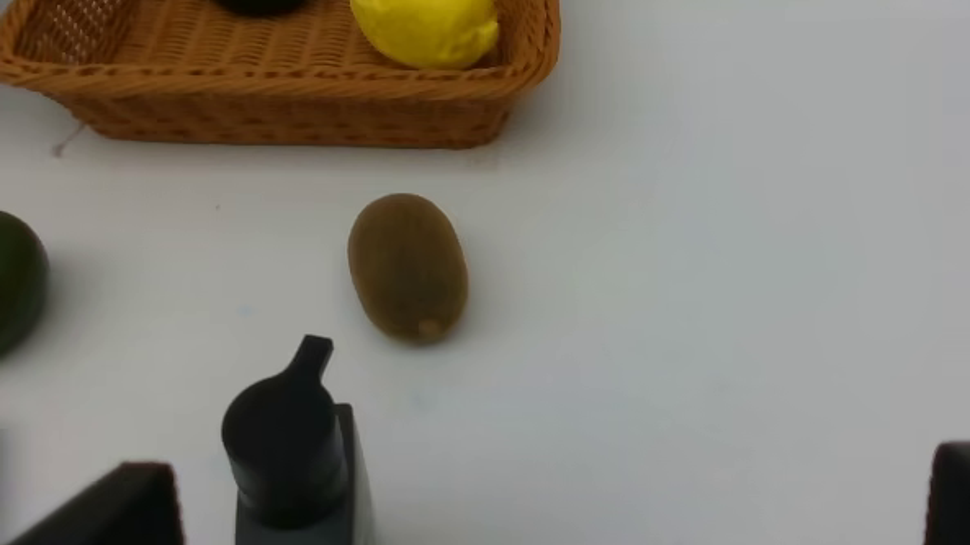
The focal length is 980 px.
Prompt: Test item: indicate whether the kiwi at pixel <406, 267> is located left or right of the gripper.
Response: Left

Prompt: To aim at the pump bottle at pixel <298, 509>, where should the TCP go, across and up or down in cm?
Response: Left 6.5cm and down 9.7cm

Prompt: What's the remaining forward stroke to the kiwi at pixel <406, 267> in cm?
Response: About 31.0cm

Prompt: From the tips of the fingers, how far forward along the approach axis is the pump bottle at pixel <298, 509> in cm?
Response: About 12.8cm

